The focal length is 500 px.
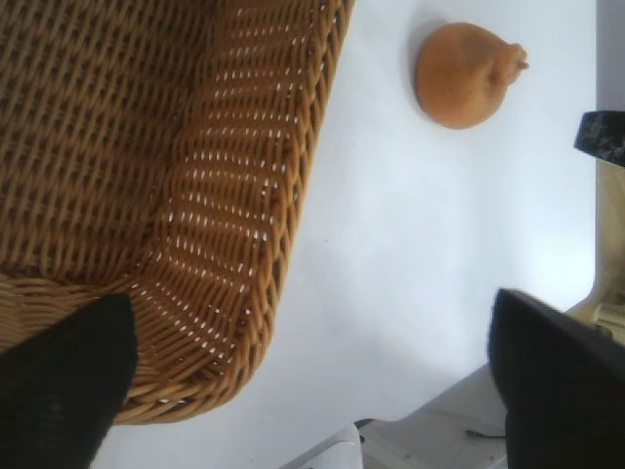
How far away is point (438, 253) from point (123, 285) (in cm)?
28.4

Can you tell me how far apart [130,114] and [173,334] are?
0.365ft

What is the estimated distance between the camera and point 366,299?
0.398 m

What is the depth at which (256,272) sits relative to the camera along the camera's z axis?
221mm

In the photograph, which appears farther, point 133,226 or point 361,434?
point 361,434

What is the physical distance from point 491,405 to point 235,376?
407mm

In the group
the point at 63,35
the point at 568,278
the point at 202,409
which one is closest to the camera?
the point at 202,409

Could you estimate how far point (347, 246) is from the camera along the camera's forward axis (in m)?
0.380

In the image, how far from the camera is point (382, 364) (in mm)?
418

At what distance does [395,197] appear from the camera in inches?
16.05

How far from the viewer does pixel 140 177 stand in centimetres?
25.8

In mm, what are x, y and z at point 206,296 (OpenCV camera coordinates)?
(-53, 35, 237)

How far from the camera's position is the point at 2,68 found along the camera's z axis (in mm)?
218

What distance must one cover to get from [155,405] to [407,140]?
290mm

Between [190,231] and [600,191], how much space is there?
584mm

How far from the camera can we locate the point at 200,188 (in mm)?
256

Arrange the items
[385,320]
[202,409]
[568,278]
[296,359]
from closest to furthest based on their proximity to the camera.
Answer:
[202,409] < [296,359] < [385,320] < [568,278]

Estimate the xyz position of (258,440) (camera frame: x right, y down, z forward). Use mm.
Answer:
(-41, 148, 342)

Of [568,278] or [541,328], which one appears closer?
[541,328]

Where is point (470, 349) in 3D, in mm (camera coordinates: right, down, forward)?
(149, 126, 498)

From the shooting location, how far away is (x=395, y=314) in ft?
1.386

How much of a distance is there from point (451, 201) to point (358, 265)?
0.402 ft

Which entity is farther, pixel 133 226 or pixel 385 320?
pixel 385 320
